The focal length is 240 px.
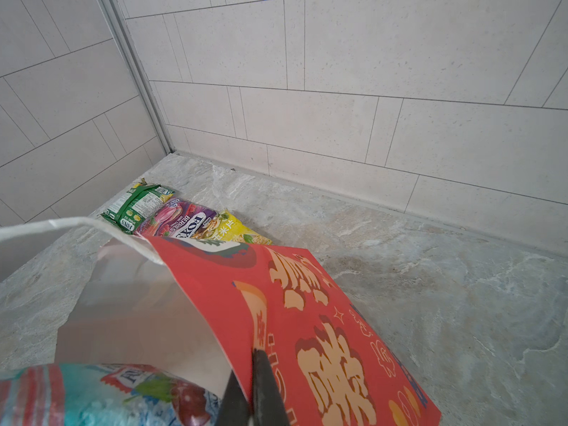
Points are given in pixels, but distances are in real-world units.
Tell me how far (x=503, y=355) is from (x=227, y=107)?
666mm

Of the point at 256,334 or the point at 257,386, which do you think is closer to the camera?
the point at 257,386

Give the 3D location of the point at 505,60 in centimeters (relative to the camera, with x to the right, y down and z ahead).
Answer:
(27.7, -18.1, 36.1)

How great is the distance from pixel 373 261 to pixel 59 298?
62.1 centimetres

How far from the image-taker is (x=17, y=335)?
1.210 ft

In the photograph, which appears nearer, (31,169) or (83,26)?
(31,169)

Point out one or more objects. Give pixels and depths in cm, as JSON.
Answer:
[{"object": "paper bag", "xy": [328, 313], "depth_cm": 17.6}]

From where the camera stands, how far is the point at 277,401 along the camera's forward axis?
0.212 ft

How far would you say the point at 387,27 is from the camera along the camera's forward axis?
0.391 m

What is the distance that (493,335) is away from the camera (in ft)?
1.183

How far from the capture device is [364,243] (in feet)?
1.568

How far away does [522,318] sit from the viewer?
378 millimetres

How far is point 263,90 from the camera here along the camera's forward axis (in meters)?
0.542

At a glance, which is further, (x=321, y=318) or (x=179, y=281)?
(x=321, y=318)

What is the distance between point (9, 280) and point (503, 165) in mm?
984

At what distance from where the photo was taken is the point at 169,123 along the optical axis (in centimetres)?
76.7

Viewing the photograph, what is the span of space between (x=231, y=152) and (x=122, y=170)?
0.360m

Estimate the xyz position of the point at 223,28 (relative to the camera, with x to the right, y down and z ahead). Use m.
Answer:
(-0.129, -0.354, 0.502)
